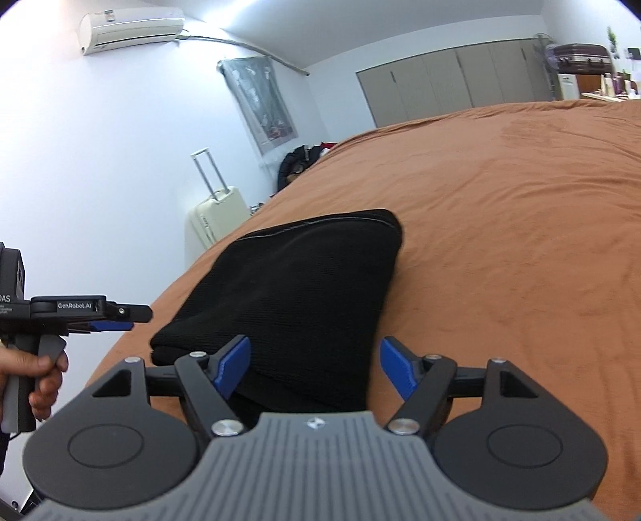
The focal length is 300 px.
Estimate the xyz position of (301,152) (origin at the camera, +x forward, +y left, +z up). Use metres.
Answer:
(2.687, 0.204, 1.113)

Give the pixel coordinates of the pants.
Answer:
(297,289)

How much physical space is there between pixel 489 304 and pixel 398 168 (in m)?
0.56

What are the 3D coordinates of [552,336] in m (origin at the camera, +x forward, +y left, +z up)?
(0.201, -0.203, -0.060)

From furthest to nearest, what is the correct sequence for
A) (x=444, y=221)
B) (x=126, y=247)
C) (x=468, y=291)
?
(x=126, y=247) > (x=444, y=221) > (x=468, y=291)

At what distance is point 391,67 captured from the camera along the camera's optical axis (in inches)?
107.08

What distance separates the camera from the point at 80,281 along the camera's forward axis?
3.689 feet

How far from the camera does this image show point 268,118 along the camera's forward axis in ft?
8.58

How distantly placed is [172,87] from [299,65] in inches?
81.97

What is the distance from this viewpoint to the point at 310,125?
3.27 m

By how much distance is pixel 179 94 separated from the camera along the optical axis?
1713 millimetres

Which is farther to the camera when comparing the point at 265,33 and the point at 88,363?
the point at 265,33

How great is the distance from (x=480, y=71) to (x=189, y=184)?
9.748 feet

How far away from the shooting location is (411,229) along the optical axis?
17.92 inches

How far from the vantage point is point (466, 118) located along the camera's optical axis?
0.97 meters

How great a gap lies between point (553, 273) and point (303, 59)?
3771mm

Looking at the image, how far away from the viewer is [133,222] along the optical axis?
1.44 metres

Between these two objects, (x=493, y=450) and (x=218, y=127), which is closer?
(x=493, y=450)
